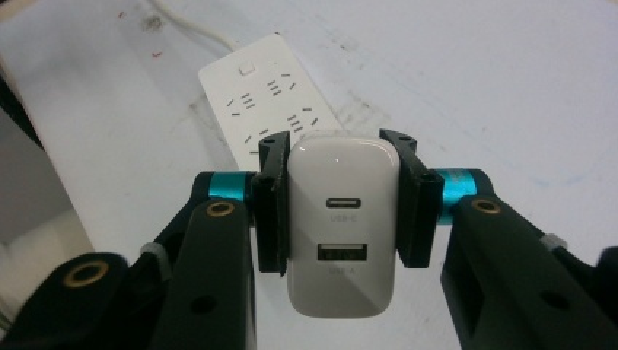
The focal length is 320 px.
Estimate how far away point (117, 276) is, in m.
0.058
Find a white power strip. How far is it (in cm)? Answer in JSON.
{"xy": [264, 98], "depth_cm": 26.8}
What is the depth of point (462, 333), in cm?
7.3
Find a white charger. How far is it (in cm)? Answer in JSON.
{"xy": [341, 166], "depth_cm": 9.6}
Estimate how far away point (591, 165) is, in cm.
22.8
